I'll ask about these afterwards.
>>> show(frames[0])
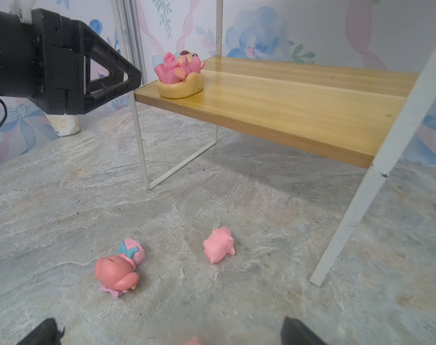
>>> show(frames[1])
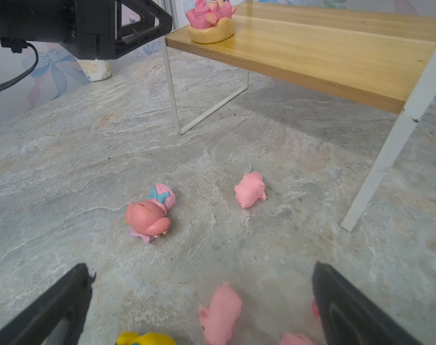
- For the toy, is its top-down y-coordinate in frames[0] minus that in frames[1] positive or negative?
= positive
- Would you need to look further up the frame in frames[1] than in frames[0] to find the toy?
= yes
